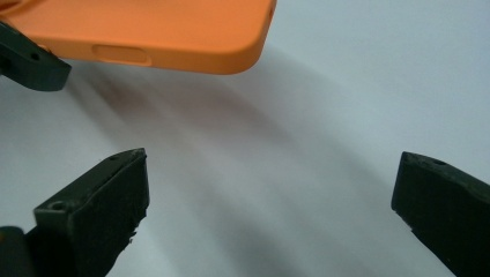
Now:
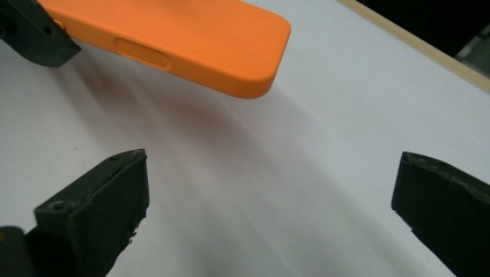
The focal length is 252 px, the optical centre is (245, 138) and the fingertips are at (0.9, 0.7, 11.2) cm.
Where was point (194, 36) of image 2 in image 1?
[170, 26]
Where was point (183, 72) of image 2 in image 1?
[162, 62]
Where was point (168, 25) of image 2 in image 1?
[143, 23]
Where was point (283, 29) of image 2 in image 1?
out of view
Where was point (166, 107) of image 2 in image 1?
[178, 103]
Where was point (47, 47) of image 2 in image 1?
[41, 73]
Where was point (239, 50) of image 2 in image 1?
[217, 28]
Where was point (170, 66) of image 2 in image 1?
[150, 60]
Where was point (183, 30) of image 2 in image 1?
[158, 23]
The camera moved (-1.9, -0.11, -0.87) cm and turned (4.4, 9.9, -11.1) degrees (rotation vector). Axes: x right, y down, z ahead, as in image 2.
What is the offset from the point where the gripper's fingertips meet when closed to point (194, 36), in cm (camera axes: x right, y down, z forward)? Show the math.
Match in image 1: (170, 26)
Lens distortion: small
Corrected for the turn = (170, 26) rotated by (-4.4, -9.9, 11.1) degrees = (146, 26)
Disparity in x = 146 − 194 = -48 px
Pixels from centre = 146 − 245 = -99 px
Depth = (focal length × move right − pixels from centre × move ahead) / disparity = (252 × (-1.9) − (-99) × (-0.87)) / (-48) = (-478.8 − 86.13) / (-48) = -564.93 / (-48) = 11.8 cm
Right of the camera = (x − centre x) × depth / focal length = (194 − 245) × 11.8 / 252 = -2.4 cm
Down from the camera = (y − centre y) × depth / focal length = (36 − 138) × 11.8 / 252 = -4.8 cm
From the fingertips = (right, down, depth) − fingertips = (-2.4, -4.8, 11.8) − (0.9, 0.7, 11.2) = (-3.3, -5.5, 0.6) cm
Between the fingers? no
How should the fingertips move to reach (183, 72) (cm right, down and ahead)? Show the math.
Match in image 1: (162, 62)
Lens distortion: small
Corrected for the turn = (162, 62) rotated by (-4.4, -9.9, 11.1) degrees = (129, 59)
Disparity in x = 129 − 183 = -54 px
Pixels from centre = 129 − 245 = -116 px
Depth = (focal length × move right − pixels from centre × move ahead) / disparity = (252 × (-1.9) − (-116) × (-0.87)) / (-54) = (-478.8 − 100.92) / (-54) = -579.72 / (-54) = 10.7 cm
Right of the camera = (x − centre x) × depth / focal length = (183 − 245) × 10.7 / 252 = -2.6 cm
Down from the camera = (y − centre y) × depth / focal length = (72 − 138) × 10.7 / 252 = -2.8 cm
From the fingertips = (right, down, depth) − fingertips = (-2.6, -2.8, 10.7) − (0.9, 0.7, 11.2) = (-3.5, -3.5, -0.5) cm
Between the fingers? no
